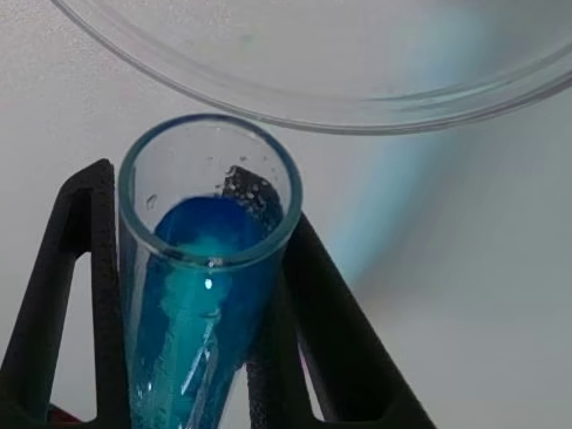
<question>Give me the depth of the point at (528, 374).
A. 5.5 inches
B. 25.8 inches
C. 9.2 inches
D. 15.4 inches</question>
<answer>C. 9.2 inches</answer>
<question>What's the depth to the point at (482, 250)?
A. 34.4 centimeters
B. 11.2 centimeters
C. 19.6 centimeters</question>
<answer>C. 19.6 centimeters</answer>
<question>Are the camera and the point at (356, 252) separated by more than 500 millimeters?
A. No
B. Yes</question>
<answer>A. No</answer>
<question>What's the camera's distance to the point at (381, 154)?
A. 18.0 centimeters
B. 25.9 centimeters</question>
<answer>A. 18.0 centimeters</answer>
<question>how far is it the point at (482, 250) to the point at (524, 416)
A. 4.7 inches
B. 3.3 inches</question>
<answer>B. 3.3 inches</answer>
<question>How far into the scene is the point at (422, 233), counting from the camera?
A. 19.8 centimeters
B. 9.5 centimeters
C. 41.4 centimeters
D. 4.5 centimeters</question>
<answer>A. 19.8 centimeters</answer>
